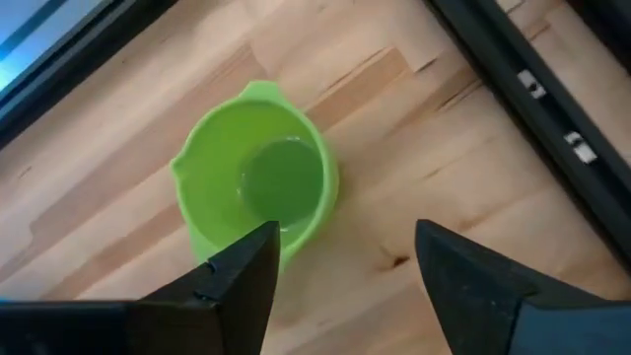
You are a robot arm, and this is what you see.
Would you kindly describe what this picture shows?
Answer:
A wrist or hand-held camera looks down past two dark gripper fingers at a light green container on a wooden surface, with black rails near the edges.
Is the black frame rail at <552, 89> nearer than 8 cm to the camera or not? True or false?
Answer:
false
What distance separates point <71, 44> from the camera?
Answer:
22.9 cm
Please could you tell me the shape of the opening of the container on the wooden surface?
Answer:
The opening is roughly round, with a pointed spout-like lip.
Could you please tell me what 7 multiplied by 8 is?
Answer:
7 multiplied by 8 is 56.
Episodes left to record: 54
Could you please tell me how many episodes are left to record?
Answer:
There are 54 episodes left to record.
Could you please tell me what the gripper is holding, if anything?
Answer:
The gripper isn't holding anything; its jaws are open and empty.
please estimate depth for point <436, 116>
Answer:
17.9 cm
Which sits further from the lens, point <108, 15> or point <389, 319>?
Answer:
point <108, 15>
